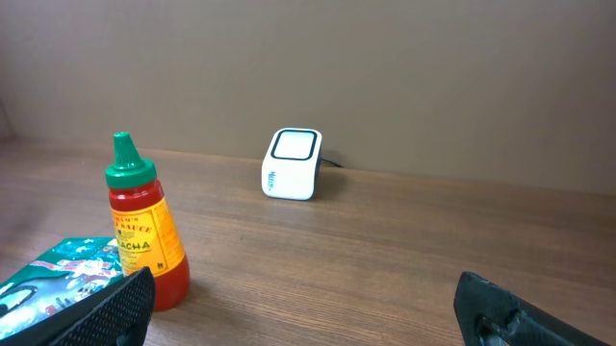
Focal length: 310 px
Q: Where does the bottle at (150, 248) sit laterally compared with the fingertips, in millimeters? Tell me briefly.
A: From here, 143 mm to the left.
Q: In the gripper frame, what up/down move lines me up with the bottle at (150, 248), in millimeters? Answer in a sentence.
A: Go 111 mm down.
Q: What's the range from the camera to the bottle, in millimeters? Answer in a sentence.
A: It's about 285 mm away.
